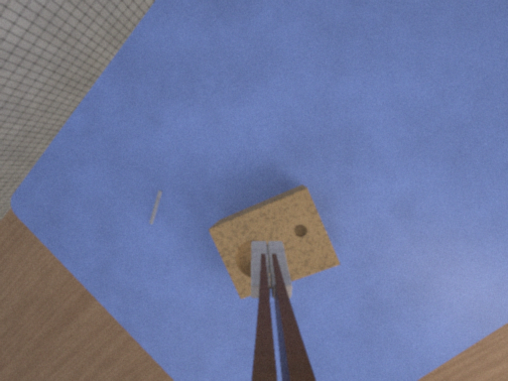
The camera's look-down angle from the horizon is 81 deg.
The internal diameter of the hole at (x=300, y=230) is 1.0cm.
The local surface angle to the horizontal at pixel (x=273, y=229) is 0 deg.
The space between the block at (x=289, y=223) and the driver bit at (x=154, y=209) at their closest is 6.4cm.
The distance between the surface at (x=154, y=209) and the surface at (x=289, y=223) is 13.6cm.
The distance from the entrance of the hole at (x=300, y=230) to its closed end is 0.5cm.
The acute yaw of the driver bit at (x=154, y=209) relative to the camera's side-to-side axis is 70 deg.
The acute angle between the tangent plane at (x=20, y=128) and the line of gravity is 0 deg.
